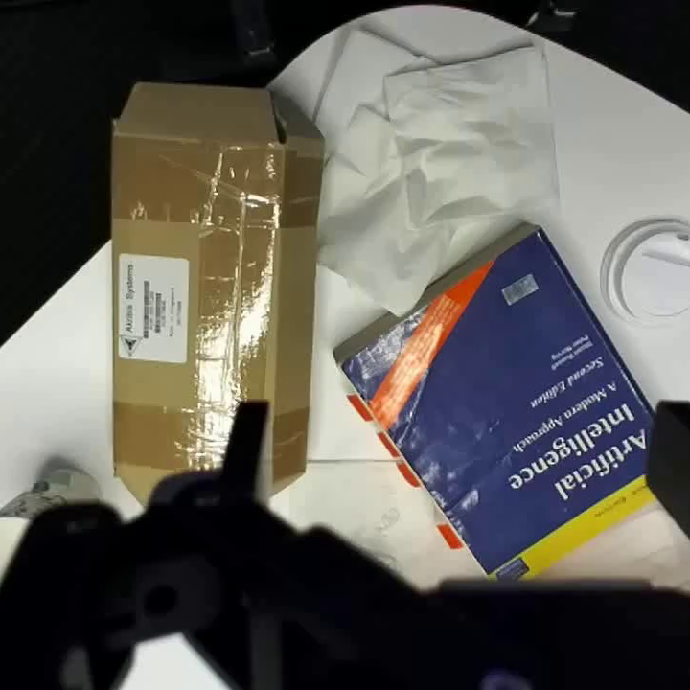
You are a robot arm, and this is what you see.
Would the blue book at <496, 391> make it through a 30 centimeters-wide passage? Yes
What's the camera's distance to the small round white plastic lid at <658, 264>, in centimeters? 55.4 centimeters
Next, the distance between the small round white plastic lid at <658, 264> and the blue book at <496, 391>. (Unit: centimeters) 16.5 centimeters
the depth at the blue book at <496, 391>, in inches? 21.2 inches
